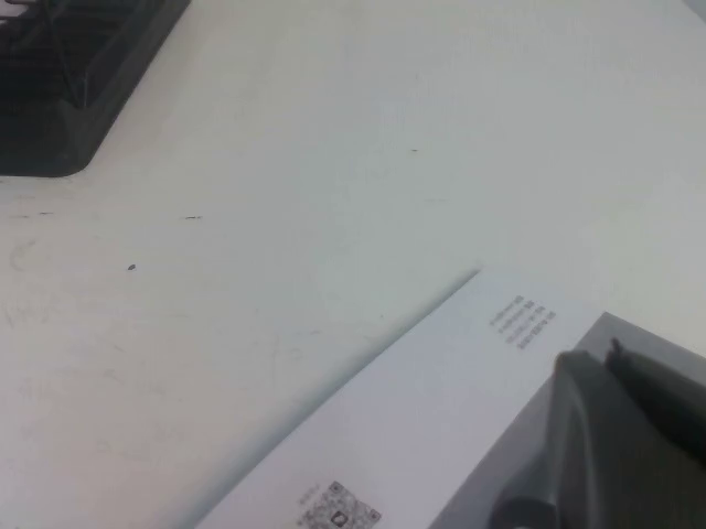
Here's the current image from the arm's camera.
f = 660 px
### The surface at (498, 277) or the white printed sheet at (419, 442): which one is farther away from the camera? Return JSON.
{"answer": "surface at (498, 277)"}

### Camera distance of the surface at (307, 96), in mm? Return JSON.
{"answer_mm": 481}

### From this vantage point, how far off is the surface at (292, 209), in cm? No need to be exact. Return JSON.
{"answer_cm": 37}

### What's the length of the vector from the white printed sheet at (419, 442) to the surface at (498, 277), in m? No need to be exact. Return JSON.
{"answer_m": 0.11}

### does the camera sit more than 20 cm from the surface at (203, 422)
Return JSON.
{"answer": true}

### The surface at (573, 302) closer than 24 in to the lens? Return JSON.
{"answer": true}

